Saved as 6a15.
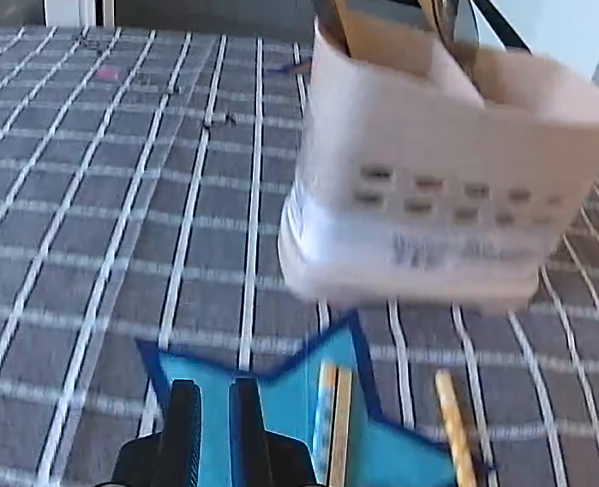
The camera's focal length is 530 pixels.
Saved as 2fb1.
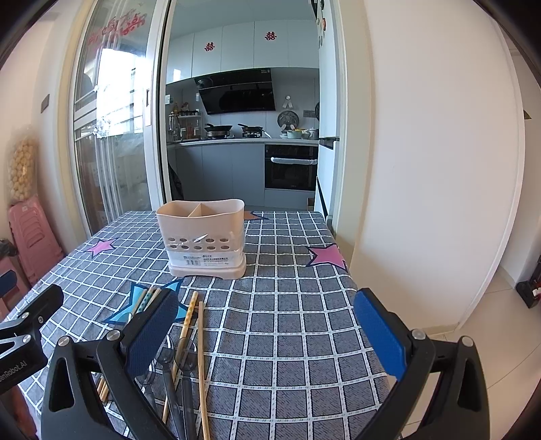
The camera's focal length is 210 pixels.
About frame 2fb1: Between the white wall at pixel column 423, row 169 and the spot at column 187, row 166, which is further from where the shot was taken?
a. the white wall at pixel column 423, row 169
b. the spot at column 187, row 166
b.

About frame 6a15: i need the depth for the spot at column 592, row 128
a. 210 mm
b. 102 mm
a.

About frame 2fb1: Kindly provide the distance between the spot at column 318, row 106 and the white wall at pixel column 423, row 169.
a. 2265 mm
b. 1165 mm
a.

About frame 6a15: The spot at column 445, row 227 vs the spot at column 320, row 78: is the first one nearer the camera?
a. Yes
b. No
b.

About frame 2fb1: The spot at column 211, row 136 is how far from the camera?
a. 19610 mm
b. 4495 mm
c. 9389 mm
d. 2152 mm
d.

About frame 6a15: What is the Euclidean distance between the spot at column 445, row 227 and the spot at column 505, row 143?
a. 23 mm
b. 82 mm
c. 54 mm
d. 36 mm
c.

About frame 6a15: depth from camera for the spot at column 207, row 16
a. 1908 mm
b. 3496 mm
a.

